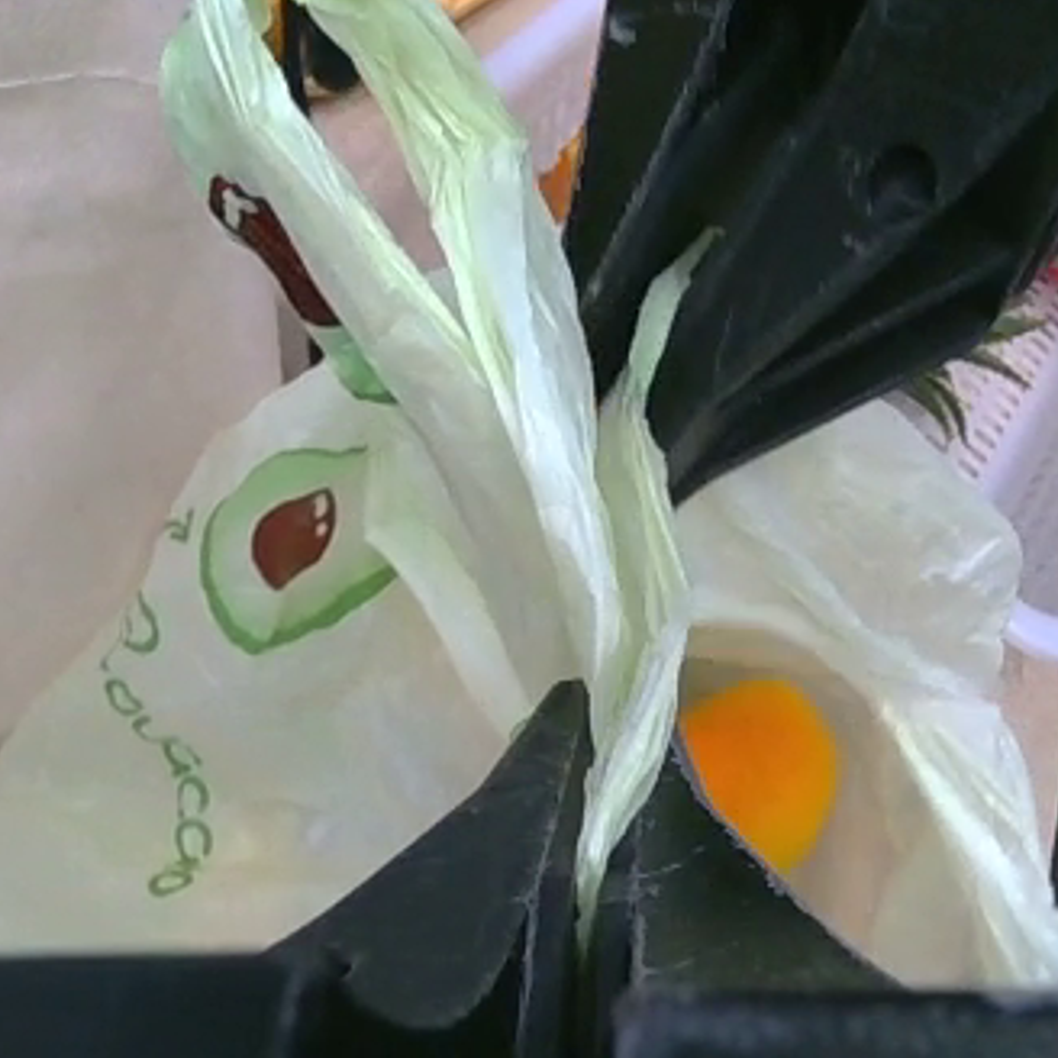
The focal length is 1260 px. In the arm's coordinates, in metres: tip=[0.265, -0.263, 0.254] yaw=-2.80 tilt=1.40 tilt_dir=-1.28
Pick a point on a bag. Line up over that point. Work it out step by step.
Bag: at (501, 491)
Going straight down, the gripper lands at: (612, 717)
Offset right in the picture ≈ -0.019 m
Offset up in the picture ≈ 0.013 m
Picture right, in the arm's axes = (cos(yaw), sin(yaw)) = (cos(-2.80), sin(-2.80)) = (-0.942, -0.335)
Picture up, in the arm's axes = (-sin(yaw), cos(yaw)) = (0.335, -0.942)
Move = offset right × picture right + offset up × picture up = -0.019 × (-0.942, -0.335) + 0.013 × (0.335, -0.942) = (0.022, -0.006) m
Target = tip + move = (0.265, -0.263) + (0.022, -0.006) = (0.287, -0.269) m
Distance to move = √(0.022² + (-0.006)²) = 0.023 m
Lined up before moving (within 0.02 m)? 0.023 ≥ 0.02, so no
